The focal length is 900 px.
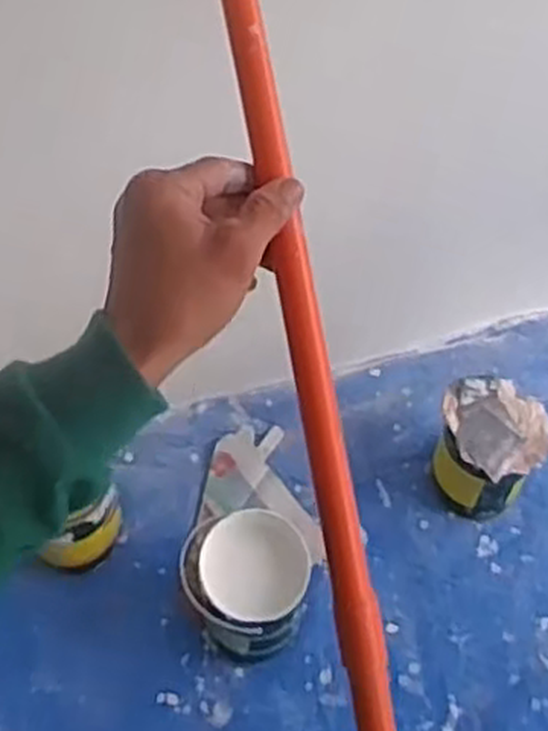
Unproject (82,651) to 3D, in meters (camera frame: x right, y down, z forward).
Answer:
(-0.309, 0.449, 1.547)

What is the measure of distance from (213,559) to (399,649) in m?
0.378

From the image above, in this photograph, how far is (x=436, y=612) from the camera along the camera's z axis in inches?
63.70

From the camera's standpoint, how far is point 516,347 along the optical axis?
1848 millimetres

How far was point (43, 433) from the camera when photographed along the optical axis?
404 mm

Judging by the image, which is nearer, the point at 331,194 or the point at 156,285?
the point at 156,285

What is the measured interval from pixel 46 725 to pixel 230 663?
29.5 centimetres

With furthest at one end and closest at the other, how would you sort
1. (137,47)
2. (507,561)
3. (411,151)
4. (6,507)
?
(411,151) → (507,561) → (137,47) → (6,507)

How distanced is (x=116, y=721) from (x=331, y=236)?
41.03 inches

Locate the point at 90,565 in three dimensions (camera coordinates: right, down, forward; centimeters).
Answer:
(-30.6, 32.3, 157.0)

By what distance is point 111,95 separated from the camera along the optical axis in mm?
1443

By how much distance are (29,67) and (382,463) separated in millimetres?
945

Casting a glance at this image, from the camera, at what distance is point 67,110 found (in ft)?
4.726

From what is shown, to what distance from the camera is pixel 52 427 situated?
404 millimetres

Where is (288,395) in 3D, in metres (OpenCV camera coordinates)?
(0.027, 0.051, 1.798)

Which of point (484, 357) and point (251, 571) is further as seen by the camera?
point (484, 357)

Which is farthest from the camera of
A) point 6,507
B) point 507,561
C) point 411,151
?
point 411,151

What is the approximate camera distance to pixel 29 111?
4.679 feet

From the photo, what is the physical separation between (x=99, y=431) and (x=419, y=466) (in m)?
1.359

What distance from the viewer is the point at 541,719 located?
1546mm

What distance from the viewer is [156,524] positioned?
1.649 metres

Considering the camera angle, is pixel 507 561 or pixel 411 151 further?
pixel 411 151

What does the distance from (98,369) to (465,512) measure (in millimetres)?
1361
